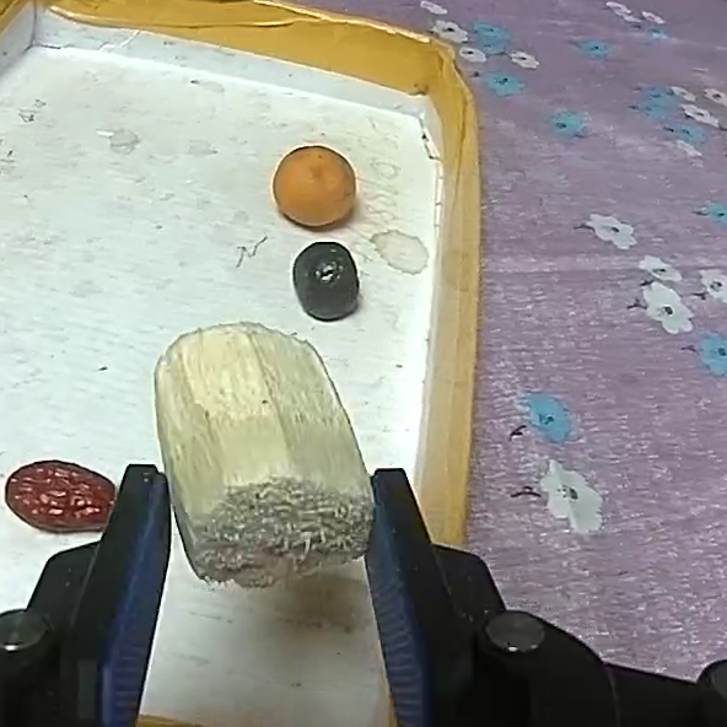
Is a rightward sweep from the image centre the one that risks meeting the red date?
No.
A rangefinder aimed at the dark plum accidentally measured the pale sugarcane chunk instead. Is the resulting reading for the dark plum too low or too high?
Too low.
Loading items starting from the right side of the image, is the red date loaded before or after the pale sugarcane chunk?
After.
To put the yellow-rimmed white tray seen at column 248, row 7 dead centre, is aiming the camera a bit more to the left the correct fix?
Yes.
